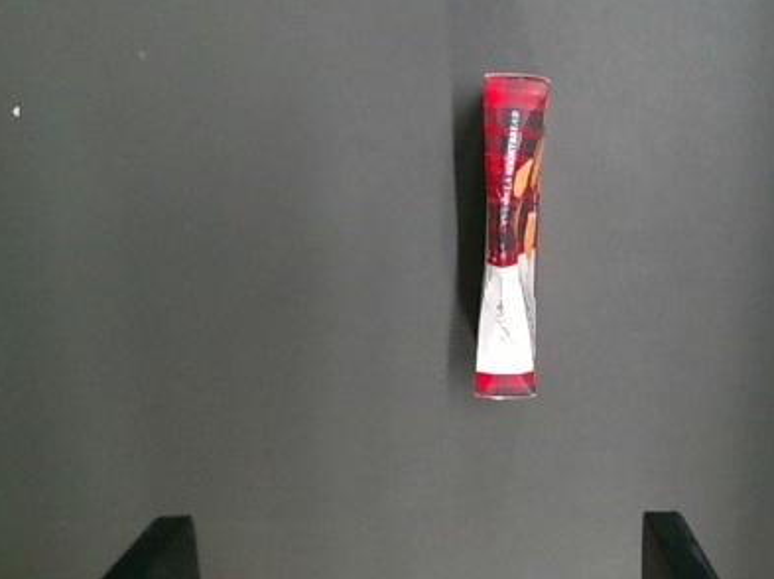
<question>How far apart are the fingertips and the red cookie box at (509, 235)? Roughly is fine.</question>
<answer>33 cm</answer>
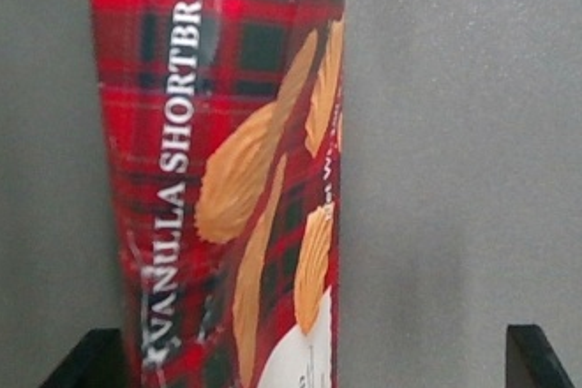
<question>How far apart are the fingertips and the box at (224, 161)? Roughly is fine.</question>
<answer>7 cm</answer>
